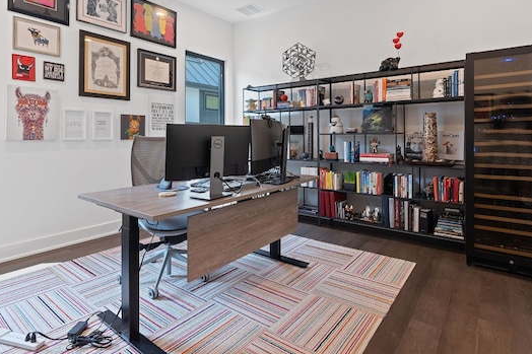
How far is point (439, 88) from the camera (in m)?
3.211
